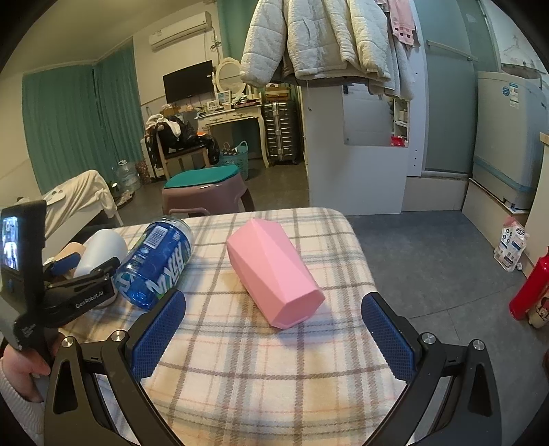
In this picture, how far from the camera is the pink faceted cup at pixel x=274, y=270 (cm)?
16.8
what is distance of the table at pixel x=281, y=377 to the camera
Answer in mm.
136
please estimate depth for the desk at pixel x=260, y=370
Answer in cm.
14.4
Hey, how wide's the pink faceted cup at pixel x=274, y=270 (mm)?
55
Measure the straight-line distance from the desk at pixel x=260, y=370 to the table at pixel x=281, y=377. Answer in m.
0.019
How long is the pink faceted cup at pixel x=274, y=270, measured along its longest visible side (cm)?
10.6
